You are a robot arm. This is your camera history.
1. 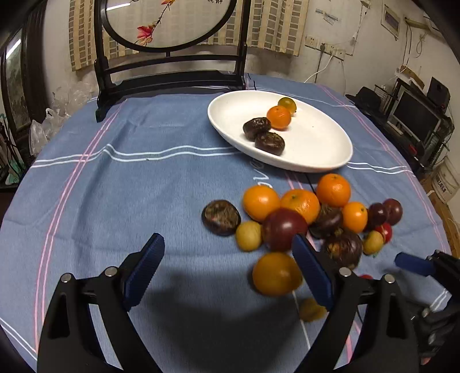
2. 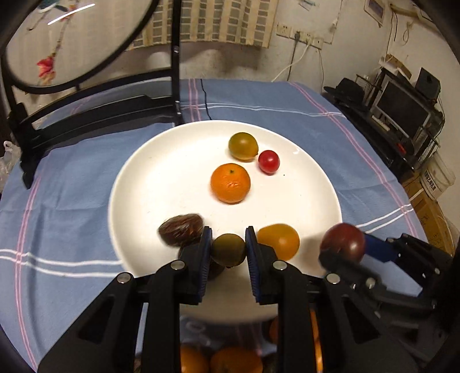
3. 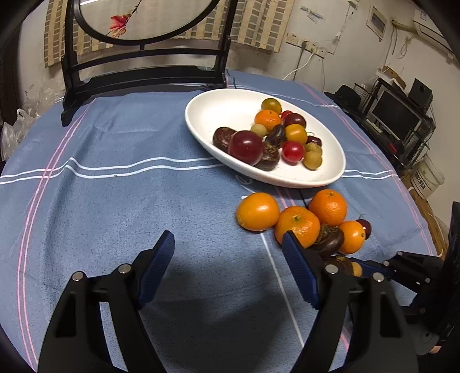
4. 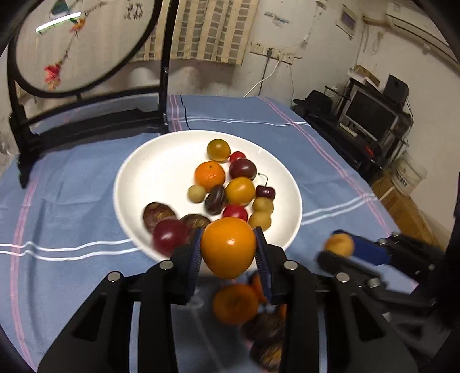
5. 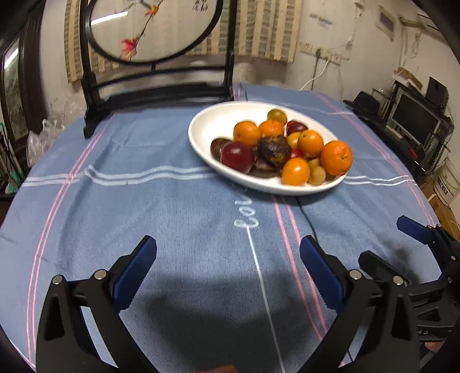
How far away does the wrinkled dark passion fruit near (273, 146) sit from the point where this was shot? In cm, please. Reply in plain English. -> Its depth is about 19.5 centimetres.
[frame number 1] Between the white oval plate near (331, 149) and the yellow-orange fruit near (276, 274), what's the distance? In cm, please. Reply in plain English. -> Just about 24.8 centimetres.
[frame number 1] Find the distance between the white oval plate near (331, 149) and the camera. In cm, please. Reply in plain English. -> Its depth is about 26.7 centimetres.
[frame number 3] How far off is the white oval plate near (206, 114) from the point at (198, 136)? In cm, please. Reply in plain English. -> About 10.2 centimetres apart.
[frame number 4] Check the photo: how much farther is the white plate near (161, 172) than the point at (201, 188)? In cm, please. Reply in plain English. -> I'd say 3.4 centimetres.
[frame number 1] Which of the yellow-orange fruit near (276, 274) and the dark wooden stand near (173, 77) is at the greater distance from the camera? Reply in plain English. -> The dark wooden stand lies farther out.
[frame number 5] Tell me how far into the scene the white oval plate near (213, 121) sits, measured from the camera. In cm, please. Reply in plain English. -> Approximately 29.7 centimetres.
